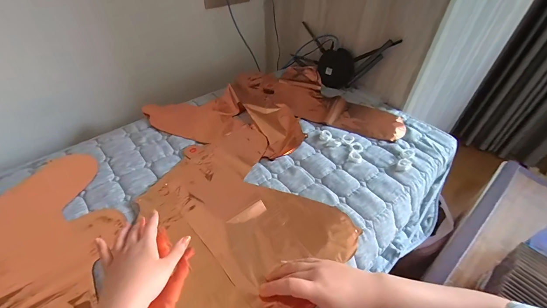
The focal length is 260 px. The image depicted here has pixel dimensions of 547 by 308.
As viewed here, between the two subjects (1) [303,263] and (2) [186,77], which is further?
(2) [186,77]

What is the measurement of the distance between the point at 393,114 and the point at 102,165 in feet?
2.39

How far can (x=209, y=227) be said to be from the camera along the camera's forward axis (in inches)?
18.59

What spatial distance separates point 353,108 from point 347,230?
410 mm

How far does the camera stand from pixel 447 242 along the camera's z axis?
1024 mm

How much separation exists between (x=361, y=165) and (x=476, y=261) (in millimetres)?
558

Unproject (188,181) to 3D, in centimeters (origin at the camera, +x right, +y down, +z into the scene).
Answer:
(-17.5, 5.7, 53.6)

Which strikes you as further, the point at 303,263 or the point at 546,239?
the point at 546,239

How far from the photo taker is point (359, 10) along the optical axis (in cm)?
69.5

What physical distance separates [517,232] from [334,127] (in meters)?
0.92

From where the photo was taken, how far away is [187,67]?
880 mm

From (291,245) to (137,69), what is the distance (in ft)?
2.52

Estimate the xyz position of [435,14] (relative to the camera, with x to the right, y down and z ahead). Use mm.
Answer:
(348, -300, 559)

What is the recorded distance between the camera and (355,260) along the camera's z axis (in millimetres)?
453

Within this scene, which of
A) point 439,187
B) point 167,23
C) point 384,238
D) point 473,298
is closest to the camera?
point 473,298

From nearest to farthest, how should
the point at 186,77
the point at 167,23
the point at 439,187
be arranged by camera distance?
1. the point at 439,187
2. the point at 167,23
3. the point at 186,77

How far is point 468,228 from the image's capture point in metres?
0.98

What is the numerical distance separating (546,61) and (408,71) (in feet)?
2.96

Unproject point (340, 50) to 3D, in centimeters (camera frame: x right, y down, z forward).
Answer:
(18.9, -28.9, 73.2)

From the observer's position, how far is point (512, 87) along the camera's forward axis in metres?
1.27

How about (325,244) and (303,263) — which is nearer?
(303,263)

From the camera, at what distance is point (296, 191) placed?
0.53m

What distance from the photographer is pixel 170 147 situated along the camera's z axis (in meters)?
0.61
